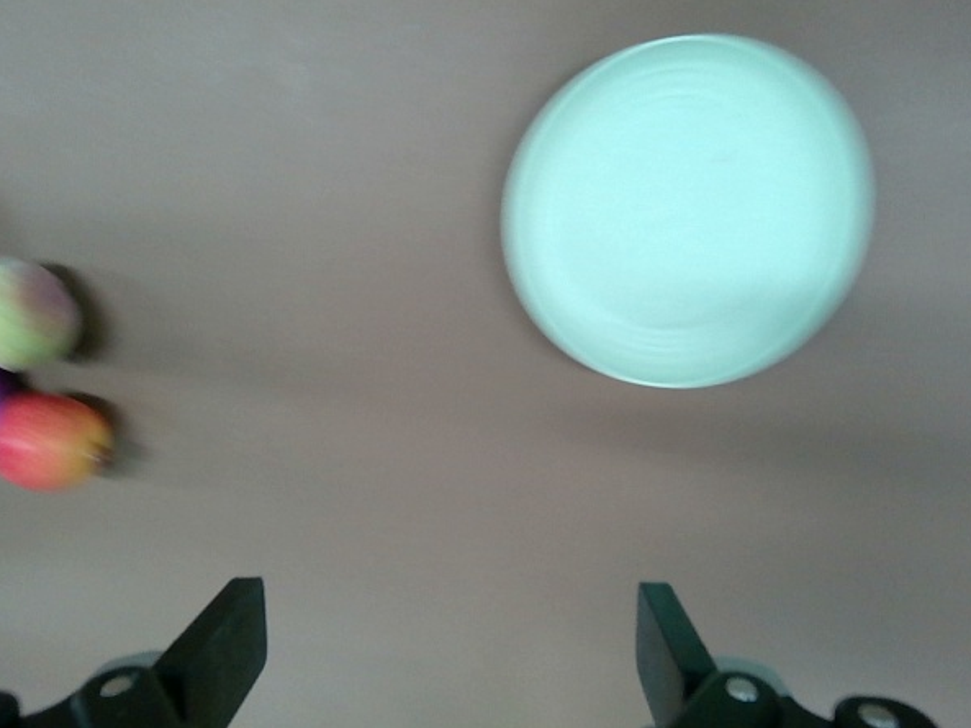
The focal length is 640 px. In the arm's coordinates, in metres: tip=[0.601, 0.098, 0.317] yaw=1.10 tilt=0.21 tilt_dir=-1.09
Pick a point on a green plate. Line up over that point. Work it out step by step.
Green plate: pixel (688, 210)
Spot straight below the gripper: (532, 325)
Error right in the image ≈ 0.106 m
Error up in the image ≈ 0.083 m
Image right, in the arm's axes = (cos(yaw), sin(yaw)) = (cos(1.10), sin(1.10)) = (0.454, 0.891)
Image up, in the arm's axes = (-sin(yaw), cos(yaw)) = (-0.891, 0.454)
Move = error right · image right + error up · image up = 0.106 · (0.454, 0.891) + 0.083 · (-0.891, 0.454) = (-0.026, 0.132) m
Goal = tip + move = (0.601, 0.098) + (-0.026, 0.132) = (0.575, 0.230) m
Distance to move = √((-0.026)² + 0.132²) = 0.135 m
Lined up already (within 0.02 m)? 0.135 ≥ 0.02, so no
